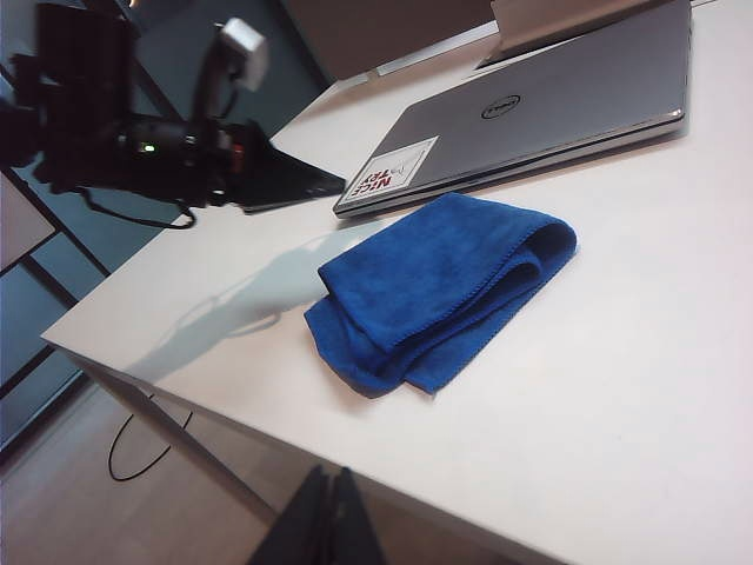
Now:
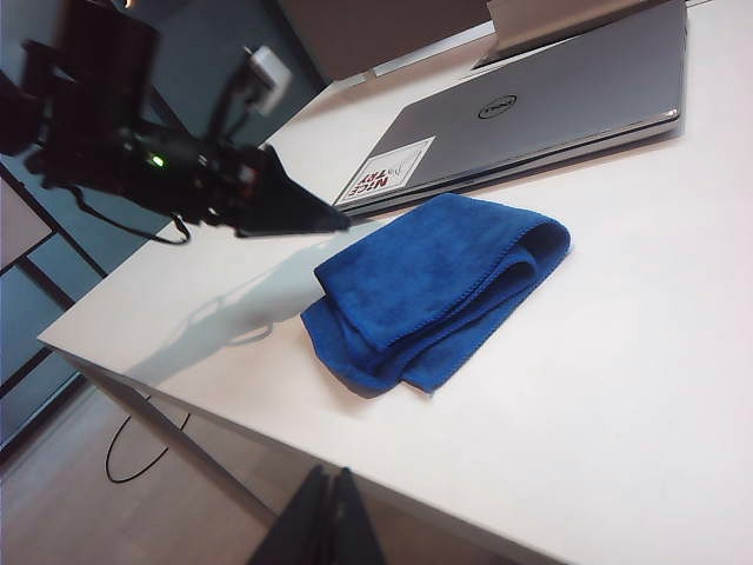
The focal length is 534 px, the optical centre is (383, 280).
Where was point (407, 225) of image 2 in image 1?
[413, 225]
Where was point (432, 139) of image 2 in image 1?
[435, 139]
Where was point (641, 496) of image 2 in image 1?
[646, 497]
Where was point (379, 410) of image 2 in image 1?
[381, 410]
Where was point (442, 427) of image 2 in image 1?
[446, 428]
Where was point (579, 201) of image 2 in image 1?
[583, 202]
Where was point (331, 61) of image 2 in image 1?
[333, 60]
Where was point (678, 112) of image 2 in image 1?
[682, 112]
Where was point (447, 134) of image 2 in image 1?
[450, 134]
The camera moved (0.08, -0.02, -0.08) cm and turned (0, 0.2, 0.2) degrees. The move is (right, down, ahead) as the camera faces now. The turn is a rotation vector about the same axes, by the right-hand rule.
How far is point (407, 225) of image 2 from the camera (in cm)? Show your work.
In image 1: (413, 225)
Lens distortion: small
With the camera's turn undone = (413, 225) rotated by (0, -0.2, -0.2) degrees = (411, 225)
Disparity in x = 411 - 407 = 4 px, too small to triangulate
Depth by eye ≈ 43.4 cm
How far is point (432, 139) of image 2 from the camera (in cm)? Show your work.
In image 1: (435, 139)
Lens distortion: small
With the camera's turn undone = (435, 139) rotated by (0, -0.2, -0.2) degrees = (433, 139)
Disparity in x = 433 - 432 = 1 px, too small to triangulate
Depth by eye ≈ 55.2 cm
